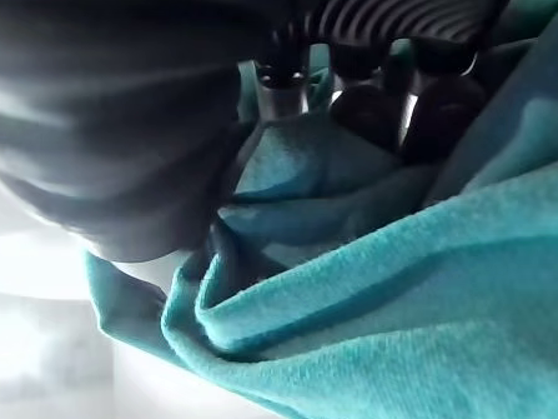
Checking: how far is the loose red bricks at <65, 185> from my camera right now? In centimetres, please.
The camera can't see the loose red bricks from here.

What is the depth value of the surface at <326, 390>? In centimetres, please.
approximately 6.7 centimeters

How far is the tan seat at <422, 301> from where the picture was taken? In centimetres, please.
This photo doesn't show any tan seat.

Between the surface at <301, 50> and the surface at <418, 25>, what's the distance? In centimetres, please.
approximately 2.2 centimeters

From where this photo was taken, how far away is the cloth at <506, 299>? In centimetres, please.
approximately 6.3 centimeters

